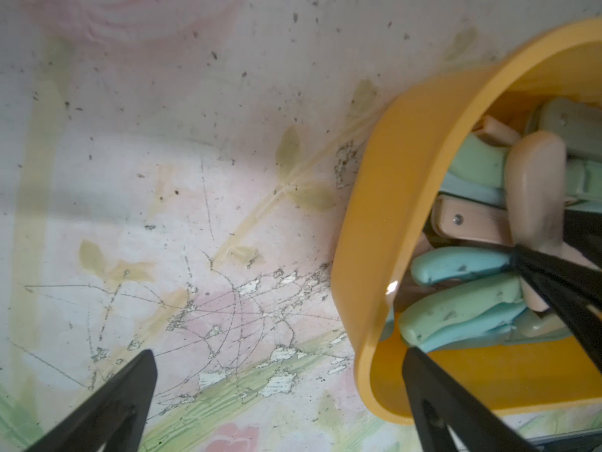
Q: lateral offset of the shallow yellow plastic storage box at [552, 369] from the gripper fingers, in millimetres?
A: 184 millimetres to the right
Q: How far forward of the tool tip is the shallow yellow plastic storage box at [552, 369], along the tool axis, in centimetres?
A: About 4.8 centimetres
